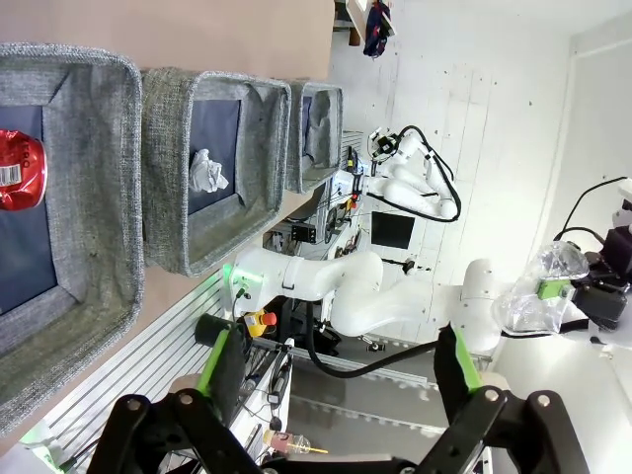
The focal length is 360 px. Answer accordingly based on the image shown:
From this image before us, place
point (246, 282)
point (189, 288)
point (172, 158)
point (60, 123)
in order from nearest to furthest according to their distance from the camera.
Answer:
1. point (60, 123)
2. point (172, 158)
3. point (189, 288)
4. point (246, 282)

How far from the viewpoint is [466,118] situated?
3.055m

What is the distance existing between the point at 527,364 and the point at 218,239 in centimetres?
348.5

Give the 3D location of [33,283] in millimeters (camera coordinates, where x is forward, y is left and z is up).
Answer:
(235, 245, -36)

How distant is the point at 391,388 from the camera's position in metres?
3.647

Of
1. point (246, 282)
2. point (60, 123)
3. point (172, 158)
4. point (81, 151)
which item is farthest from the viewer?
point (246, 282)

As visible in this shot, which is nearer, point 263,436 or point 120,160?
point 120,160

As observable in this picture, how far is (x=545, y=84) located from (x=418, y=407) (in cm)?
348.3

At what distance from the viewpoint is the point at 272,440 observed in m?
1.217

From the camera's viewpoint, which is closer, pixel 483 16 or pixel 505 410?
pixel 505 410

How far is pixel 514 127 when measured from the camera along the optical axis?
116.06 inches

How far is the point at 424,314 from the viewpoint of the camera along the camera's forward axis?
82.4 centimetres

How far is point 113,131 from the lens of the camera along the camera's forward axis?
23.4cm

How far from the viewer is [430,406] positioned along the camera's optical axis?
3.373 meters

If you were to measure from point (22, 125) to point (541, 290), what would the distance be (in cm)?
50.0

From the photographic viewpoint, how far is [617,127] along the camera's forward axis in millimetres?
1895

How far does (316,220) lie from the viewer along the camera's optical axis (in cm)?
201.9

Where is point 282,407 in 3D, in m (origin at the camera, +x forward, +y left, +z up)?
(1.397, 0.155, -0.697)

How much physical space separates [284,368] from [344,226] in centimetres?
131.2

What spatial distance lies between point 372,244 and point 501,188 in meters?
1.408

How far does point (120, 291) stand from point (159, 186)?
0.361ft

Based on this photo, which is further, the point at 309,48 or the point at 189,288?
the point at 309,48

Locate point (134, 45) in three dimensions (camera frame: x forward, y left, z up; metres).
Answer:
(0.295, 0.190, 0.201)
